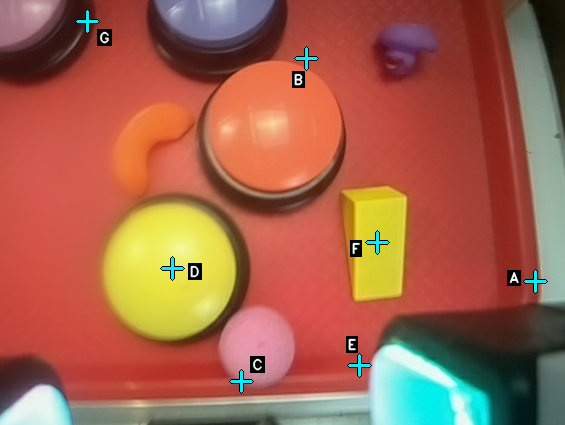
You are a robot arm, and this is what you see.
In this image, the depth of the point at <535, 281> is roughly 25.0 centimetres.
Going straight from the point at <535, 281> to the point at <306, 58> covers 19.6 centimetres.
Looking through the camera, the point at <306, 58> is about 26.6 centimetres away.
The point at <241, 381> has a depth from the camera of 20.3 centimetres.
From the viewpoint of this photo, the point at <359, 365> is 23.7 centimetres away.
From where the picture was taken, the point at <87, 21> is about 24.5 centimetres away.
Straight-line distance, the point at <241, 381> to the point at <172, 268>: 6.9 centimetres.
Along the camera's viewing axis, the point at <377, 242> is 24.0 centimetres out.
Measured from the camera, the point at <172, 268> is 20.0 centimetres away.
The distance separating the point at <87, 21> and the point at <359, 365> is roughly 27.4 centimetres.
